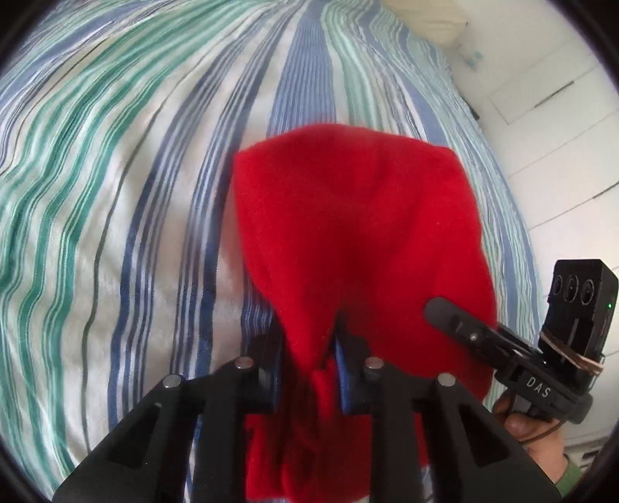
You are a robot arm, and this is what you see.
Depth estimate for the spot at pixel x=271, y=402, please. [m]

The spot at pixel x=271, y=402 sits about 0.067 m away.

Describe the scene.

A gripper with black fingers is at a piece of red fabric lying on a striped cloth in white, blue and green. At the right, a hand is holding a black device marked "DAS". A pale tiled floor shows in the upper right corner.

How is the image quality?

Slightly soft, dark corners

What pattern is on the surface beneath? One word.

Striped

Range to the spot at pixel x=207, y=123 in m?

The camera is 0.122 m from the spot at pixel x=207, y=123.

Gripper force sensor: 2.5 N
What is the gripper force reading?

2.5 N

